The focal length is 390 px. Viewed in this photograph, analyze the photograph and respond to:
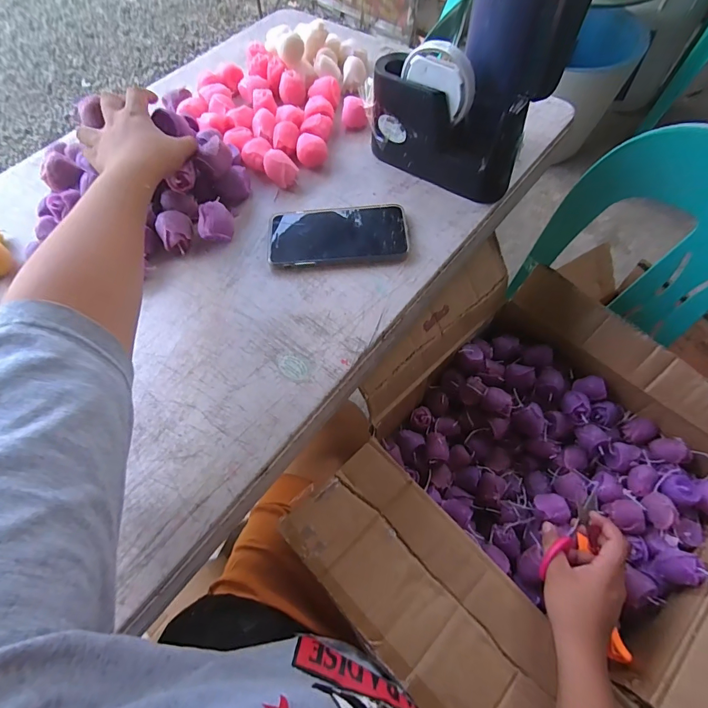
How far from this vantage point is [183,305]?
1.383ft

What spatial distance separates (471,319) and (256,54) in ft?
1.670

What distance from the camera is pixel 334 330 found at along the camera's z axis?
1.316 ft

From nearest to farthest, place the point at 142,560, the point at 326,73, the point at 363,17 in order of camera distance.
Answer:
the point at 142,560 < the point at 326,73 < the point at 363,17

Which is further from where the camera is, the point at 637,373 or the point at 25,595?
the point at 637,373

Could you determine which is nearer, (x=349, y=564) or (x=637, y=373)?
(x=349, y=564)

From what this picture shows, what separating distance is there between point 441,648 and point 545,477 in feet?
0.883

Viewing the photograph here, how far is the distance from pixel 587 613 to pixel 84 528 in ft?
1.419

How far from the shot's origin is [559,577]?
1.314ft

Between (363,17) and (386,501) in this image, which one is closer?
(386,501)

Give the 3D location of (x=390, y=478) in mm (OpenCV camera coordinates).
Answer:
(44, 152, 476)

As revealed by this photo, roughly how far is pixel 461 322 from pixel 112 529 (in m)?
0.453

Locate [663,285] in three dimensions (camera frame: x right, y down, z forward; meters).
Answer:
(0.451, -0.099, 0.571)

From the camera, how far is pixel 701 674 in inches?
15.09

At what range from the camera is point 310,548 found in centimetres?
42.6

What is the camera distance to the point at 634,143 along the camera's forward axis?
0.485 m

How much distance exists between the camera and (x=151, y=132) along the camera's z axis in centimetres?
38.8

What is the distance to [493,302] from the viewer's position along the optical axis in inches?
22.60

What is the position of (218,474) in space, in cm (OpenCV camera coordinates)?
(-11.8, 10.5, 34.1)

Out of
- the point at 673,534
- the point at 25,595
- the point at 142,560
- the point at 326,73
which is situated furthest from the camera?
the point at 326,73

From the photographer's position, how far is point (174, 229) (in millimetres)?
439

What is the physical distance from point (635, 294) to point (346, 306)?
48.5cm

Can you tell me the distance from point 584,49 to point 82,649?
1.783 meters
